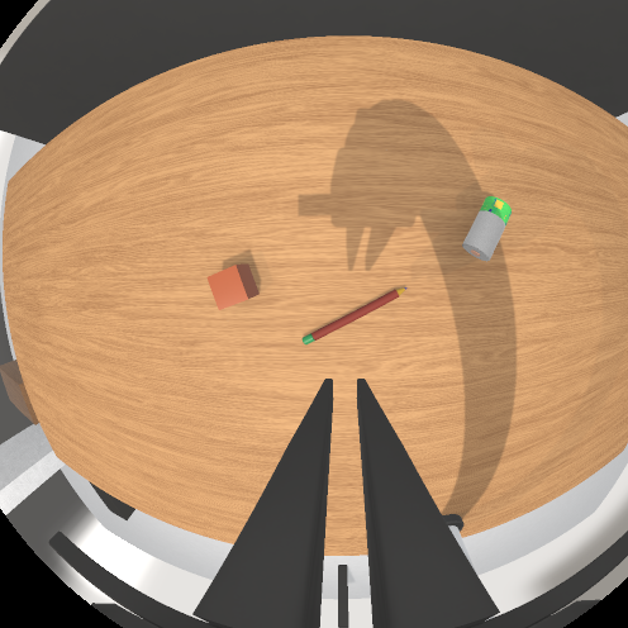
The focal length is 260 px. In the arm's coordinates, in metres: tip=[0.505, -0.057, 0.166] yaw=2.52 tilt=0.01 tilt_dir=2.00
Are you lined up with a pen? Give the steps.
Pen: at (353, 315)
Going straight down, the gripper lands at: (342, 325)
Error right in the image ≈ 0.011 m
Error up in the image ≈ 0.010 m
Image right, in the arm's axes = (cos(yaw), sin(yaw)) = (cos(2.52), sin(2.52)) = (-0.813, 0.582)
Image up, in the arm's axes = (-sin(yaw), cos(yaw)) = (-0.582, -0.813)
Move = error right · image right + error up · image up = 0.011 · (-0.813, 0.582) + 0.010 · (-0.582, -0.813) = (-0.015, -0.002) m
Target = tip + move = (0.505, -0.057) + (-0.015, -0.002) = (0.490, -0.059) m
Length of the move = √((-0.015)² + (-0.002)²) = 0.015 m
Lined up (within 0.02 m)? 0.015 < 0.02, so yes
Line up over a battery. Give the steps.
Battery: at (488, 228)
Going straight down, the gripper lands at: (342, 325)
Error right in the image ≈ 0.144 m
Error up in the image ≈ 0.097 m
Image right, in the arm's axes = (cos(yaw), sin(yaw)) = (cos(2.52), sin(2.52)) = (-0.813, 0.582)
Image up, in the arm's axes = (-sin(yaw), cos(yaw)) = (-0.582, -0.813)
Move = error right · image right + error up · image up = 0.144 · (-0.813, 0.582) + 0.097 · (-0.582, -0.813) = (-0.174, 0.005) m
Target = tip + move = (0.505, -0.057) + (-0.174, 0.005) = (0.331, -0.052) m
Length of the move = √((-0.174)² + 0.005²) = 0.174 m
Lined up already (within 0.02 m)? 0.174 ≥ 0.02, so no
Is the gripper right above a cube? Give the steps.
Cube: at (233, 285)
Going straight down, the gripper lands at: (342, 325)
Error right in the image ≈ -0.100 m
Error up in the image ≈ 0.044 m
Image right, in the arm's axes = (cos(yaw), sin(yaw)) = (cos(2.52), sin(2.52)) = (-0.813, 0.582)
Image up, in the arm's axes = (-sin(yaw), cos(yaw)) = (-0.582, -0.813)
Move = error right · image right + error up · image up = -0.100 · (-0.813, 0.582) + 0.044 · (-0.582, -0.813) = (0.056, -0.094) m
Target = tip + move = (0.505, -0.057) + (0.056, -0.094) = (0.561, -0.151) m
Length of the move = √(0.056² + (-0.094)²) = 0.109 m
Lined up (within 0.02 m)? 0.109 ≥ 0.02, so no
